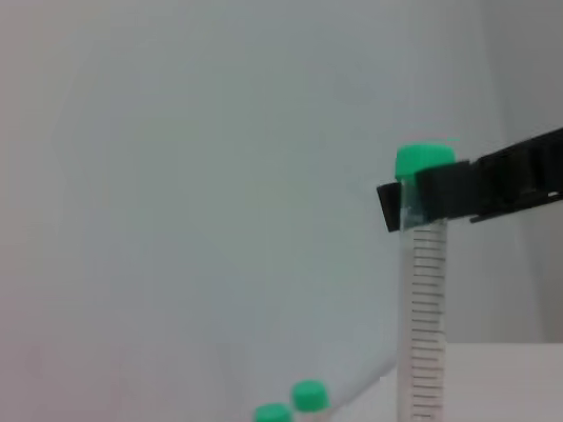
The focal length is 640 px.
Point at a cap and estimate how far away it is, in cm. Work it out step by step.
Pixel: (309, 394)
Edge pixels: (293, 399), (327, 393)
Apparent size = √((327 − 293)² + (399 − 393)²) = 35 px
Real size ≈ 2.0 cm
Distance = focal length × real size / apparent size = 640 × 2.0 / 35 = 36.6 cm
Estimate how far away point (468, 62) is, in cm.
89.4
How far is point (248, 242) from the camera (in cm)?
55.2
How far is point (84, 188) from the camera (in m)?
0.443
